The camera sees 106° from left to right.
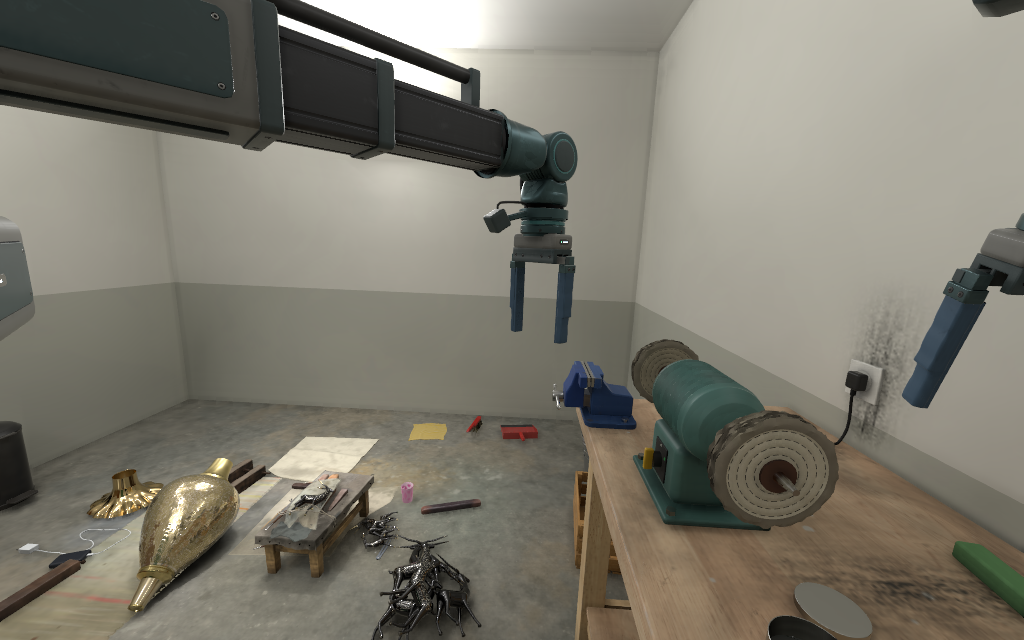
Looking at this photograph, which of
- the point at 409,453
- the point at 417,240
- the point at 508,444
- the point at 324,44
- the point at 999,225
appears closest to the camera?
the point at 324,44

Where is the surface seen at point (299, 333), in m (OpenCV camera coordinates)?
(-1.647, 0.105, 2.994)

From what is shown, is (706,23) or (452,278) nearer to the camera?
(706,23)

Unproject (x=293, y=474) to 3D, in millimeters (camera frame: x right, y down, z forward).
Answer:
(-1234, 873, 2182)

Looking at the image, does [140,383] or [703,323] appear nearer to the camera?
[703,323]

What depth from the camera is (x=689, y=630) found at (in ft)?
1.48

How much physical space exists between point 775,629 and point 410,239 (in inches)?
109.21

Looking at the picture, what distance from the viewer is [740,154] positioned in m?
1.47

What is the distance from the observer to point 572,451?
2555 mm

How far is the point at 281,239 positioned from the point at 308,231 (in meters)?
0.22

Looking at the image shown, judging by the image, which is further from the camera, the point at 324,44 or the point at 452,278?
the point at 452,278

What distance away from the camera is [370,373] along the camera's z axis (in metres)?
3.03

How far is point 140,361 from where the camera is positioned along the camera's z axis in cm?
273.3

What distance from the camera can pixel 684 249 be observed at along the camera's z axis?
1.97 m

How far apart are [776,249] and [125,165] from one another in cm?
375.7

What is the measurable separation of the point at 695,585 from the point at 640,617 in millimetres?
89

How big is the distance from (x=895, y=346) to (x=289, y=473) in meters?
2.62

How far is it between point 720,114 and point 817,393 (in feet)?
4.07

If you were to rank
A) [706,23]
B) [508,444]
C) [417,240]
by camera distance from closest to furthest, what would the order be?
[706,23], [508,444], [417,240]

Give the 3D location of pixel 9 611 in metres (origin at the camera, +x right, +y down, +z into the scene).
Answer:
(-1.721, 0.999, 1.324)

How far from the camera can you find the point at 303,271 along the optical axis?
2.90 meters

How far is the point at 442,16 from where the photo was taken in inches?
87.54

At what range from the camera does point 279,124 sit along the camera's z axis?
0.28 m
